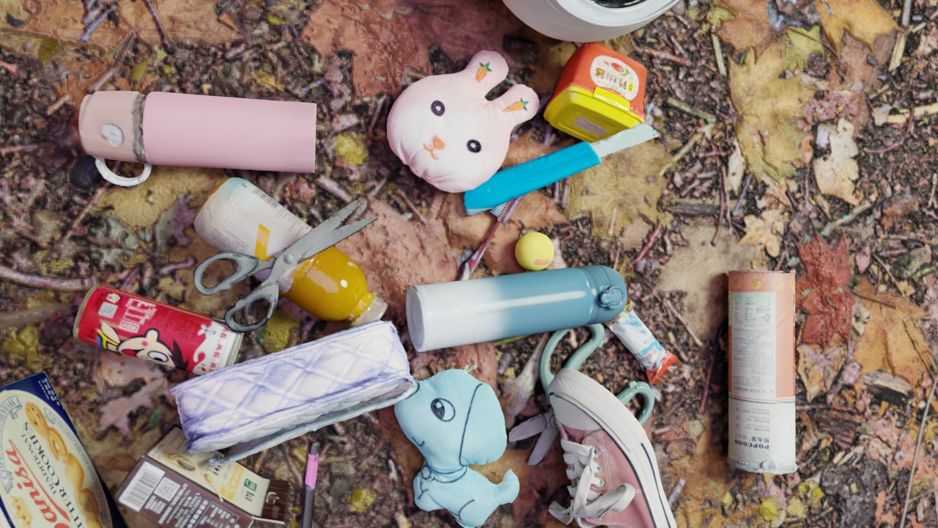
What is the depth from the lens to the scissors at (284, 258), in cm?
58.3
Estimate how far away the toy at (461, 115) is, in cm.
67.6
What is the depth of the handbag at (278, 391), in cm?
58.7
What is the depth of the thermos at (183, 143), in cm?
61.8
